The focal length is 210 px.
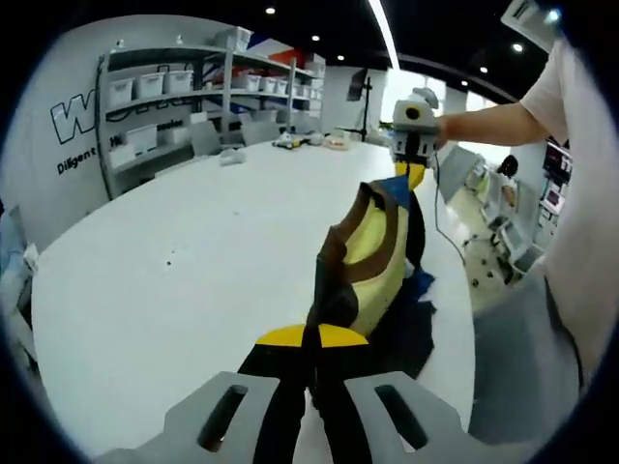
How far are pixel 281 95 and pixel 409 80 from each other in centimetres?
394.3

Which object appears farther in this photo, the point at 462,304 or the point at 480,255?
the point at 480,255

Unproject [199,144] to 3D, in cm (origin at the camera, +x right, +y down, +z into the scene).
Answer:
(-116.6, -89.0, 173.9)

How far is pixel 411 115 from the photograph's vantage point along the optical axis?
0.898ft

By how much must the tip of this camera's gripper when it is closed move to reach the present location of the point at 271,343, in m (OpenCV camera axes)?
(-0.017, 0.002, -0.040)

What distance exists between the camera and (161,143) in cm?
170.3

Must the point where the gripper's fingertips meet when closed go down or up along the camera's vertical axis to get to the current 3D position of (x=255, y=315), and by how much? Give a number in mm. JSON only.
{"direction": "down", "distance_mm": 75}

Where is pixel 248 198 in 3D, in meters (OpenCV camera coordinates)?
(-0.197, -0.098, 0.593)

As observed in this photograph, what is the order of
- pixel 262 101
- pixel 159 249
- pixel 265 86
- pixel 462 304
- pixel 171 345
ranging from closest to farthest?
pixel 171 345 < pixel 462 304 < pixel 159 249 < pixel 265 86 < pixel 262 101

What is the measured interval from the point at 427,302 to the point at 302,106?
4924 millimetres

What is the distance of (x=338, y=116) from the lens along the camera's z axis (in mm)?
4823

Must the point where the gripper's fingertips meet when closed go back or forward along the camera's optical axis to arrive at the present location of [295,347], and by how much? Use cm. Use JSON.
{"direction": "back", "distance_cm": 4.2}

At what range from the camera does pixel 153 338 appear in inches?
8.07

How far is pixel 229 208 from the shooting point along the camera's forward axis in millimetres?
537

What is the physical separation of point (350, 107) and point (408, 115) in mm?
5433

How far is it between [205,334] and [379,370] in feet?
0.884

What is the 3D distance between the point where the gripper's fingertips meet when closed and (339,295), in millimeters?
27

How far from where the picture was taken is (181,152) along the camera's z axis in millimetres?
1941

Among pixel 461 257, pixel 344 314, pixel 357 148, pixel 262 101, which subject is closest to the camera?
pixel 344 314

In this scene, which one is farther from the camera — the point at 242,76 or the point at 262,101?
the point at 262,101

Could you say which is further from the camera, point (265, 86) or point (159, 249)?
point (265, 86)

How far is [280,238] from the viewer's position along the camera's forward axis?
1.462 feet

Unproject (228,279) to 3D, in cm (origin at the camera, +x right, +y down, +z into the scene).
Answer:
(-14.8, 8.5, 33.1)

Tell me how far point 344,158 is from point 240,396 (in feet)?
3.991

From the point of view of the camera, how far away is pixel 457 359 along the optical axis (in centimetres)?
22.1

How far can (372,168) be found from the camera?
102.1 centimetres

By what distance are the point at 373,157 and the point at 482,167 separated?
4443 millimetres
